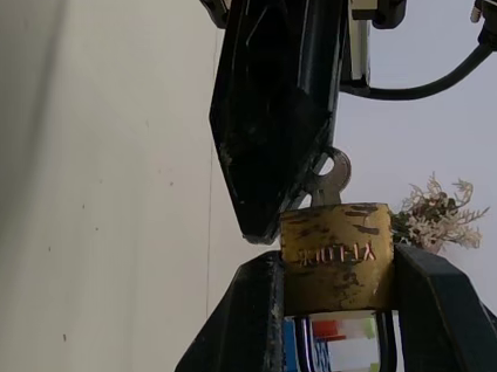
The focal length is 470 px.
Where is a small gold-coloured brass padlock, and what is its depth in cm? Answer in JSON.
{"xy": [338, 250], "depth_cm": 9.6}
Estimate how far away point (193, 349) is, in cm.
7.1
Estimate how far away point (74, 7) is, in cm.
24.4
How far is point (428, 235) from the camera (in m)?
0.734
